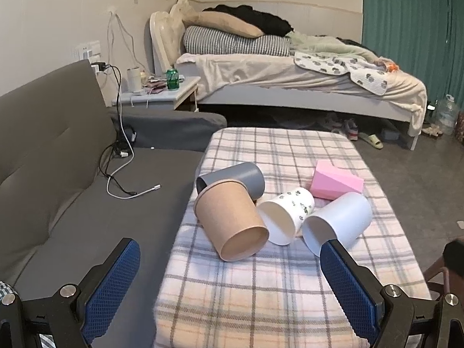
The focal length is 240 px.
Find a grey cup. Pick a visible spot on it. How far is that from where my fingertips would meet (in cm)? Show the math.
Where the fingertips would meet: pixel (228, 237), depth ≈ 13.1 cm
Grey cup: pixel (248, 173), depth ≈ 39.8 cm
Ahead = object depth - fingertip depth = 39.8 - 13.1 = 26.7 cm
Right of the fingertips ≈ 3.2 cm
Down from the fingertips ≈ -3.8 cm
Distance = sqrt(ahead^2 + right^2 + down^2) = sqrt(26.7^2 + 3.2^2 + (-3.8)^2) = 27.2 cm
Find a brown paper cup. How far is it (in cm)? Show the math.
Position in the image: (224, 208)
Edges: (211, 183), (248, 256)
Apparent size = sqrt((248 - 211)^2 + (256 - 183)^2) = 82 px
Physical size ≈ 11.7 cm
Depth = focal length * physical size / apparent size = 240 * 11.7 / 82 = 34.2 cm
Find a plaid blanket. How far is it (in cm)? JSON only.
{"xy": [269, 309], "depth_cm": 26.1}
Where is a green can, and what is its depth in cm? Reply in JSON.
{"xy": [172, 75], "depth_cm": 118.1}
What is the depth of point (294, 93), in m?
1.561
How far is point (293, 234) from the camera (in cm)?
31.7
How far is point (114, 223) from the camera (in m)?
0.658
